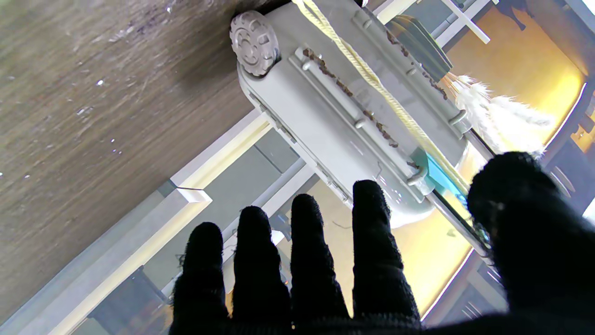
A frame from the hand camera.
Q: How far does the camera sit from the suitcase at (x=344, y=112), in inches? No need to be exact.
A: ~10 inches.
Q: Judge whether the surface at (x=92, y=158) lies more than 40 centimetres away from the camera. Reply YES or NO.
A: NO.
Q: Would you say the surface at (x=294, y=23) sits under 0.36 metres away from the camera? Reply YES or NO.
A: YES.
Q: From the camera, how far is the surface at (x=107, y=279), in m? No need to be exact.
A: ~0.48 metres.
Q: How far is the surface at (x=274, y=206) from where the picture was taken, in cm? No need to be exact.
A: ~56 centimetres.
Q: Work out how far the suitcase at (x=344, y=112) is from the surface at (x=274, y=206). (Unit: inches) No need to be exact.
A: ~13 inches.
